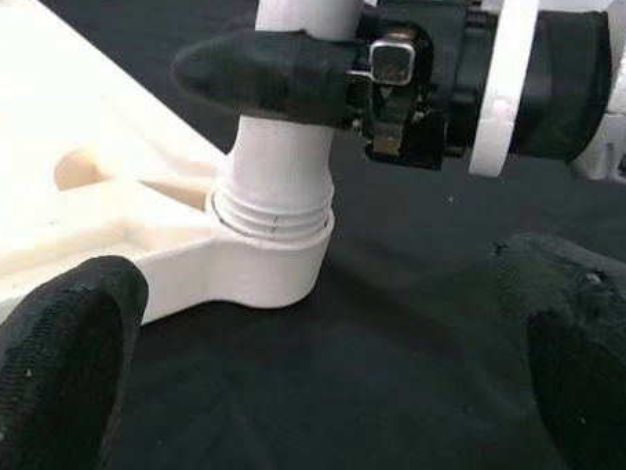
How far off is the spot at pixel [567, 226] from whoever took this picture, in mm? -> Around 345 mm
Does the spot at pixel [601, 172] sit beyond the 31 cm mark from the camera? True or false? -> False
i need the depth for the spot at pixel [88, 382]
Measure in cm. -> Around 7.3 cm
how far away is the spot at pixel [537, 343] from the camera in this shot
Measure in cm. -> Around 8.6 cm
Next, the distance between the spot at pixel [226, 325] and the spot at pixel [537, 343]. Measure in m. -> Around 0.159 m
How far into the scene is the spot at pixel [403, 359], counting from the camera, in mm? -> Around 231 mm
